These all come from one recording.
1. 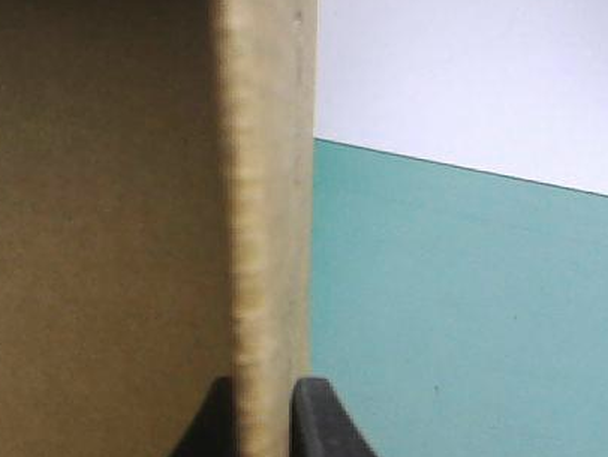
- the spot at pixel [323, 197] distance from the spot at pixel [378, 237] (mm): 60
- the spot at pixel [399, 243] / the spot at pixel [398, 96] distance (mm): 151
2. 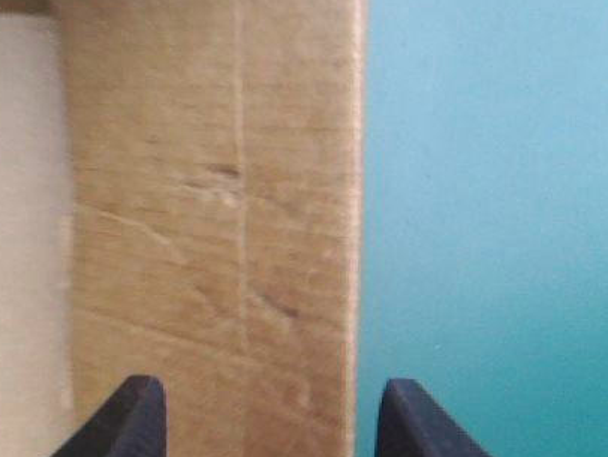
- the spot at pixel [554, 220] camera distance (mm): 265
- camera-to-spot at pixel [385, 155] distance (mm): 255
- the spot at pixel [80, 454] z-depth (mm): 90
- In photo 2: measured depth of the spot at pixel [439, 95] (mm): 255
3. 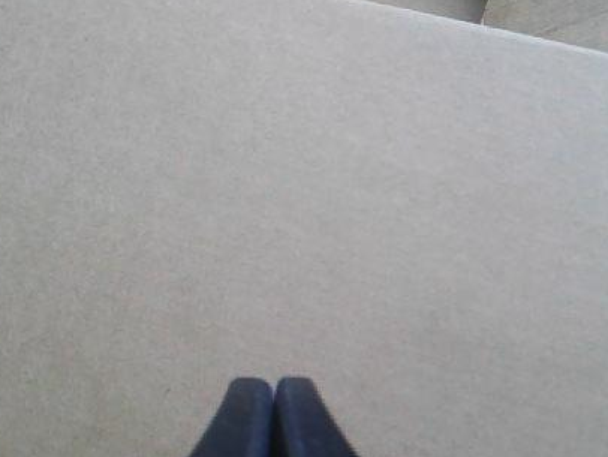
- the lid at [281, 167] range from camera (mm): 239
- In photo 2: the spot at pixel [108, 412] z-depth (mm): 101
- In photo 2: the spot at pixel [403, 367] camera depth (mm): 262
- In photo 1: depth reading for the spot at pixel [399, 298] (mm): 568
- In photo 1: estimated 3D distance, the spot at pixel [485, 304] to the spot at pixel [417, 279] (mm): 54
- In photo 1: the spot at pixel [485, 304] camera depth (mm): 564
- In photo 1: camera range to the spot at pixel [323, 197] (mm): 626
